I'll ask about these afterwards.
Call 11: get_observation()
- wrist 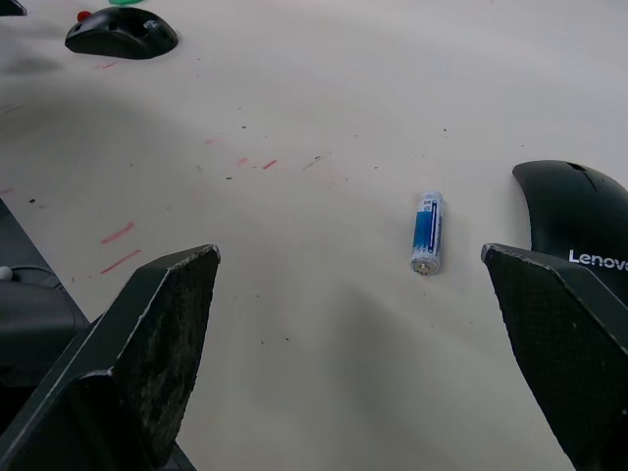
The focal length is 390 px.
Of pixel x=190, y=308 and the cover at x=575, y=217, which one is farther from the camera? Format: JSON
{"result": "cover at x=575, y=217"}
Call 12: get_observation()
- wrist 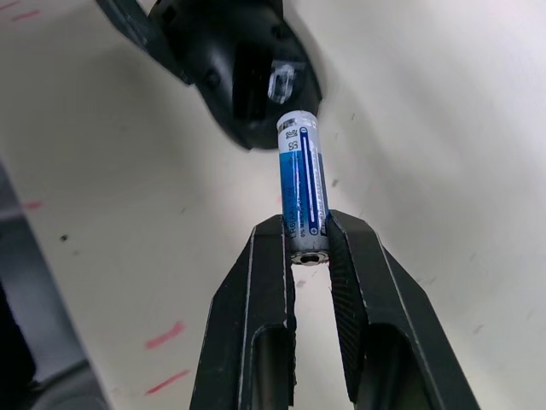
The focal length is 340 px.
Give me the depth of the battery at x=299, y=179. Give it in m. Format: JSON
{"result_m": 0.099}
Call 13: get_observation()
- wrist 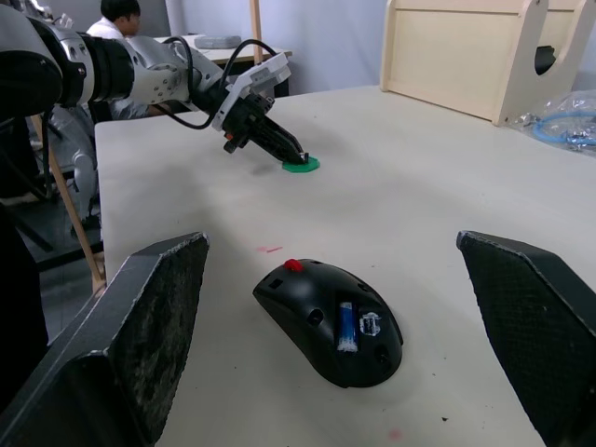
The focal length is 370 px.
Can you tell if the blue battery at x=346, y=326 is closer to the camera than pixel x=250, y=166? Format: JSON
{"result": true}
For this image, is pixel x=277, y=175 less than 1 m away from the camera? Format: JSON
{"result": true}
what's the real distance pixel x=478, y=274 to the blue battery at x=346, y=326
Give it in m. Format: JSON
{"result_m": 0.126}
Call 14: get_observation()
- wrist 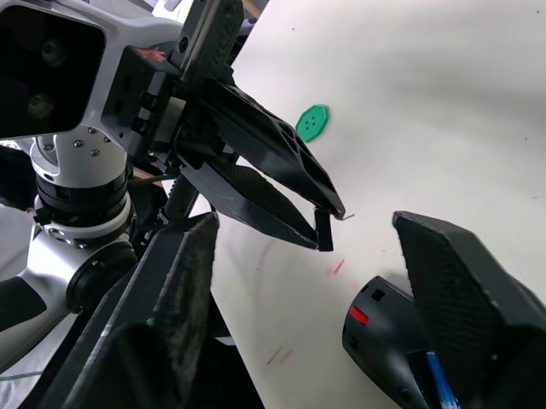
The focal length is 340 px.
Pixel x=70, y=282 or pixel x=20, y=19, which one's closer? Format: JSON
{"result": "pixel x=20, y=19"}
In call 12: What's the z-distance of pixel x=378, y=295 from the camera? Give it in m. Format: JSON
{"result_m": 0.063}
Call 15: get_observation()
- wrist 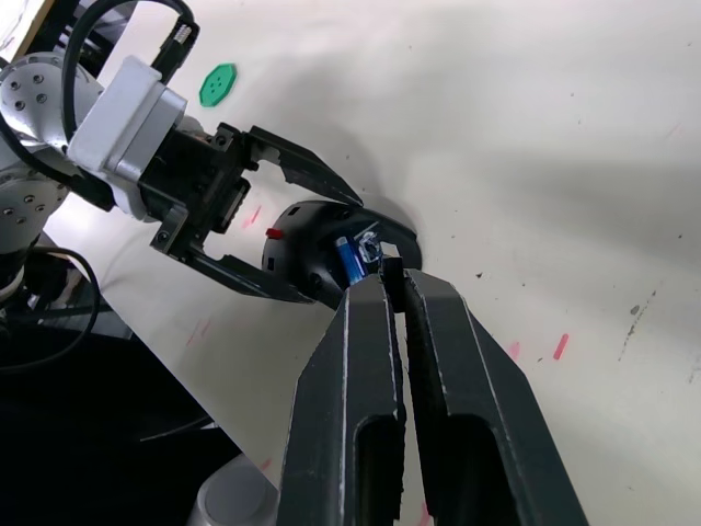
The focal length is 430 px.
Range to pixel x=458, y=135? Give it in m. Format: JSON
{"result_m": 0.241}
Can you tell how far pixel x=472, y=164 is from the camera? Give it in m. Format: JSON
{"result_m": 0.229}
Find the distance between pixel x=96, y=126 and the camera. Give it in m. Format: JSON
{"result_m": 0.160}
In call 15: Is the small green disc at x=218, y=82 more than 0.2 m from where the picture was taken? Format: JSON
{"result": true}
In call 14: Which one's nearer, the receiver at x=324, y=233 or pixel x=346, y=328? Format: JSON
{"result": "receiver at x=324, y=233"}
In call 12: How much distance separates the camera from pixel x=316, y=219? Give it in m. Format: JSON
{"result_m": 0.093}
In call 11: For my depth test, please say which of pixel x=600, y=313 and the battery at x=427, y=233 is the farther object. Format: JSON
{"result": "battery at x=427, y=233"}
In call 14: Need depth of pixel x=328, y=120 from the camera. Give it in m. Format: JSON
{"result_m": 0.360}
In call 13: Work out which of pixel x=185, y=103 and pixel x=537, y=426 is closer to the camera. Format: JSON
{"result": "pixel x=537, y=426"}
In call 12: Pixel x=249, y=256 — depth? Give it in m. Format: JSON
{"result_m": 0.074}
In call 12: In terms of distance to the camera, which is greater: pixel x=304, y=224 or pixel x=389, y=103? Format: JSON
{"result": "pixel x=389, y=103"}
